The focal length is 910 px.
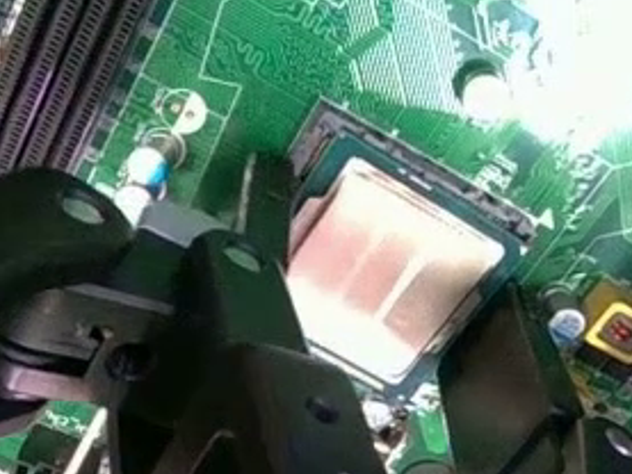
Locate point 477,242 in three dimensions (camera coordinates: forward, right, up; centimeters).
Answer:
(15.0, 2.7, -0.1)

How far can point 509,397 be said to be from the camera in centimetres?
13.4

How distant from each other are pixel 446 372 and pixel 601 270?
3.3cm

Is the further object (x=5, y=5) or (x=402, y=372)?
(x=402, y=372)

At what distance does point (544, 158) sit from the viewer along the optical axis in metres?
0.15

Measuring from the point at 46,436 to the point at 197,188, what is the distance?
60 mm

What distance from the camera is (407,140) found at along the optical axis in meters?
0.15

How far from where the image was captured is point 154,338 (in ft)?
0.36

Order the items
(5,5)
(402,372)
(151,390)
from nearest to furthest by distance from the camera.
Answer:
(151,390)
(5,5)
(402,372)

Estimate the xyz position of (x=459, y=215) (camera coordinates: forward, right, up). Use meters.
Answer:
(0.149, 0.024, 0.003)

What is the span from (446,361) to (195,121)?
6.0 centimetres

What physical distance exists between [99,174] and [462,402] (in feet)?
0.23

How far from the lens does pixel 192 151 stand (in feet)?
0.49

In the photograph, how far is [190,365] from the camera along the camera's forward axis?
0.10 m

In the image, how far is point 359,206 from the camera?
0.15 m

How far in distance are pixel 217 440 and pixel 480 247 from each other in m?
0.07

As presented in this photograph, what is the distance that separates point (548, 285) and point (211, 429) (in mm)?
87

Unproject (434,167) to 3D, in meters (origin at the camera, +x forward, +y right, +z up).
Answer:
(0.149, 0.019, 0.011)

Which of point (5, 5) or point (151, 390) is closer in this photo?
point (151, 390)

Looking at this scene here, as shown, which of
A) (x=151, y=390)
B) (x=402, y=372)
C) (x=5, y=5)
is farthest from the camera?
(x=402, y=372)

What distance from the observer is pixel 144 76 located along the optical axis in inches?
5.70

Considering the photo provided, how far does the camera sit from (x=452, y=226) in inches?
5.88
